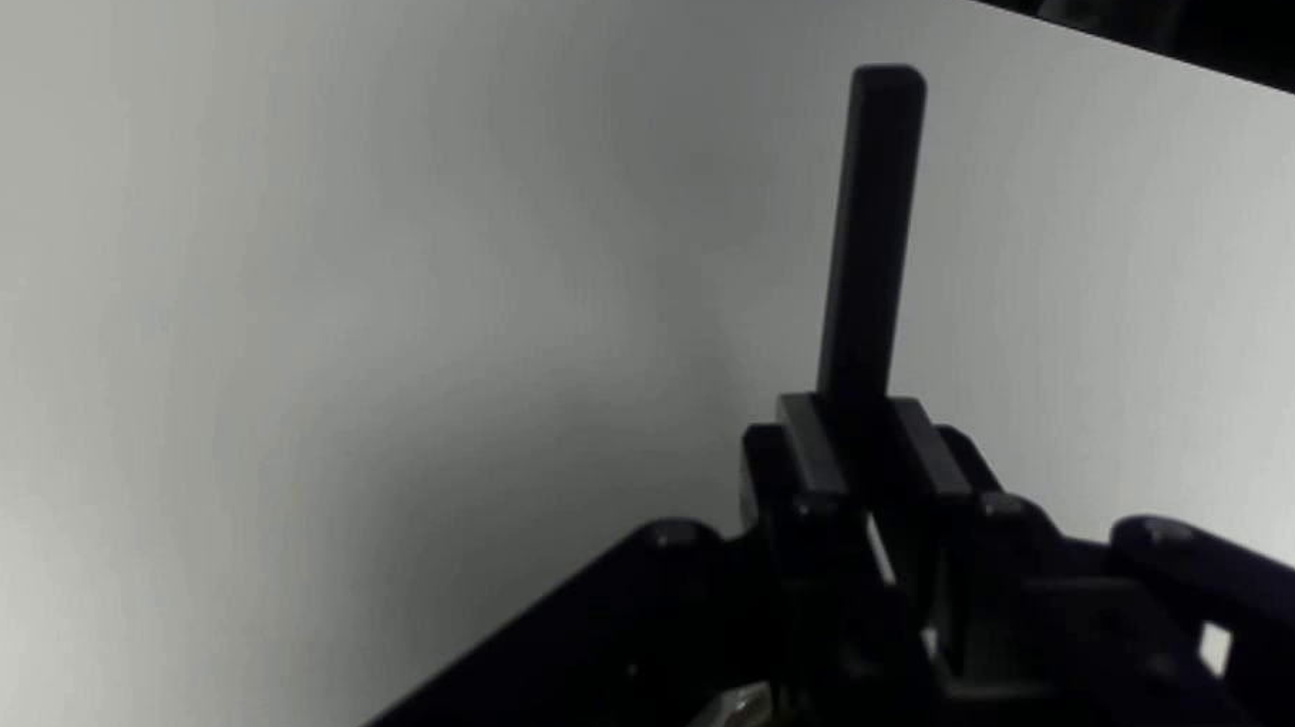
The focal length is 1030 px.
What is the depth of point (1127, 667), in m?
0.094
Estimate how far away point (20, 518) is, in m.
0.360
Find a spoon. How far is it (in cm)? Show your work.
Position in the image: (874, 229)
Endpoints: (834, 235), (906, 243)
Size in the image = √((906 − 834)² + (243 − 235)²) = 72 px
Actual size ≈ 1.1 cm
Depth = focal length × actual size / size in the image = 1030 × 1.1 / 72 = 15.7 cm
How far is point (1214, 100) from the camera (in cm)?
30.3
